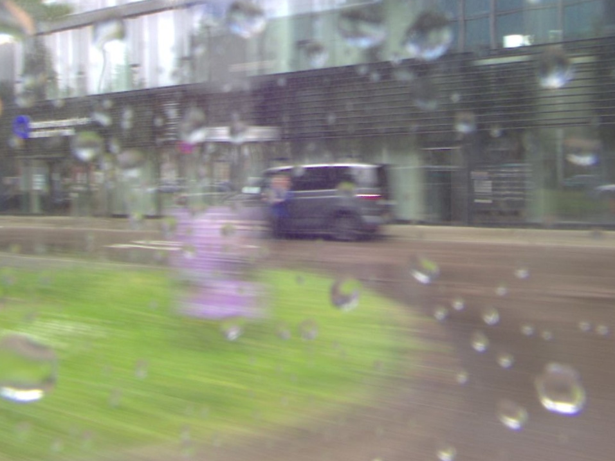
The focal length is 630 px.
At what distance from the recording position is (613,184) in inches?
673

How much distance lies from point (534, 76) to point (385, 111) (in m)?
4.84

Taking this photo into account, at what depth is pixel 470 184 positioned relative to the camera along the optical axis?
1896cm

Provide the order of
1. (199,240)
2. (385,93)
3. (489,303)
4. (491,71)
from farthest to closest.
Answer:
(385,93) > (491,71) > (489,303) > (199,240)

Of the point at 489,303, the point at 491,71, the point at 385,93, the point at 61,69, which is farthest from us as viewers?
the point at 61,69

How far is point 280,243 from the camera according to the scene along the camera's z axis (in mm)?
16141

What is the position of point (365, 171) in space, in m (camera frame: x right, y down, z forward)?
(1.43, -1.38, 15.43)

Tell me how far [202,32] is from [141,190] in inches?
856

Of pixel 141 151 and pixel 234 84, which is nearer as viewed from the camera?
pixel 234 84

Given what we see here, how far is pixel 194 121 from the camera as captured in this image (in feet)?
80.7

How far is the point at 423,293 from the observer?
9.06 meters

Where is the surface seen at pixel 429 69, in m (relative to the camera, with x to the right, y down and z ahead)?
(3.77, -4.78, 19.23)

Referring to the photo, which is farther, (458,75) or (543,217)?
(458,75)

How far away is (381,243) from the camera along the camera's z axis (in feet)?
49.8

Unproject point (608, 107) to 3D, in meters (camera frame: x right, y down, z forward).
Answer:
(7.98, -3.13, 16.68)

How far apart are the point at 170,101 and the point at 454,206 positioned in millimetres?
11294

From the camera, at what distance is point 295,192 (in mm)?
16203

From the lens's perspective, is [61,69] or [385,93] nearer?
[385,93]

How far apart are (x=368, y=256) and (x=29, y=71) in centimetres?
2183

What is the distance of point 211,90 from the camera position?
17.1ft

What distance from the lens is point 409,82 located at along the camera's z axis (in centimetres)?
2012

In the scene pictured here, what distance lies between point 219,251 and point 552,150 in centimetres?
1715

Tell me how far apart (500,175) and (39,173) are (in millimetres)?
26384
